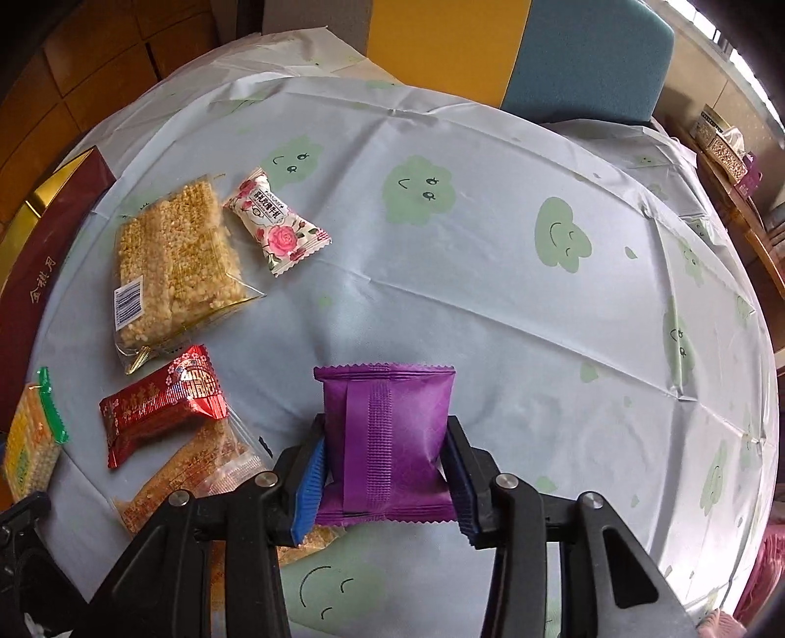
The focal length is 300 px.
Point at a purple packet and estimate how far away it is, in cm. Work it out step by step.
Pixel: (388, 437)
Opposite edges: (325, 445), (442, 444)
Size in pixels = sqrt((442 - 325)^2 + (445 - 444)^2) = 117 px
True size ≈ 4.1 cm
Distance from the camera = focal length * true size / size in pixels = 300 * 4.1 / 117 = 10.5 cm
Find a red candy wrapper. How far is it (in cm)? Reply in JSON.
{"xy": [165, 403], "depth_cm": 9.9}
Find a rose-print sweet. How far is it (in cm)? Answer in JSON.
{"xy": [277, 221], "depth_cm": 13.9}
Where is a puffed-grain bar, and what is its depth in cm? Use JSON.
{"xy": [172, 265], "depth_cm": 11.8}
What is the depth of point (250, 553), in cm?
4.9
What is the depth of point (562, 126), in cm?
48.0
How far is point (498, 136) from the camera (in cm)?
19.6
